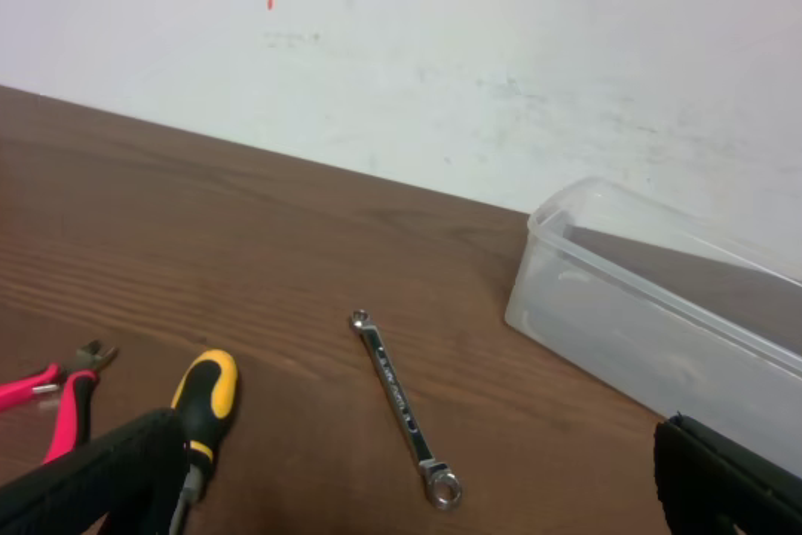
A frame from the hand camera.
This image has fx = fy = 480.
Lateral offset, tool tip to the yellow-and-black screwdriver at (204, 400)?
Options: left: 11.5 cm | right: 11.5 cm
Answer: left: 11.5 cm
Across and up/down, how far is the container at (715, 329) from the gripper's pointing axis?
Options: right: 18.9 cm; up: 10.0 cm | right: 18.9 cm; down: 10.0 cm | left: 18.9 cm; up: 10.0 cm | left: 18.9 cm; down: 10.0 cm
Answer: right: 18.9 cm; down: 10.0 cm
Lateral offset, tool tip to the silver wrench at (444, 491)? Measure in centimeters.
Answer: right: 1.2 cm
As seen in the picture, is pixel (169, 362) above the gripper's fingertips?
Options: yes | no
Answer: yes
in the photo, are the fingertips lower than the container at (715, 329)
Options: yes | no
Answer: yes
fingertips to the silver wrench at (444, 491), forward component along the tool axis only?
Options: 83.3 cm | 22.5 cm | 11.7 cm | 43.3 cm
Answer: 11.7 cm
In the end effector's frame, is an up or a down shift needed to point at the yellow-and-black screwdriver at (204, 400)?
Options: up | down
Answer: down
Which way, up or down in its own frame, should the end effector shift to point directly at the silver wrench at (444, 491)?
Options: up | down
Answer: down
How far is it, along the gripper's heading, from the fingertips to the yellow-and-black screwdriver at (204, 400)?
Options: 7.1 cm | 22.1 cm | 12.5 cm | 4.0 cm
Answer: 12.5 cm
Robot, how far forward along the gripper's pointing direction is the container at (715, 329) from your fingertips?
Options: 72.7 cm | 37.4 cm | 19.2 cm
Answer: 19.2 cm
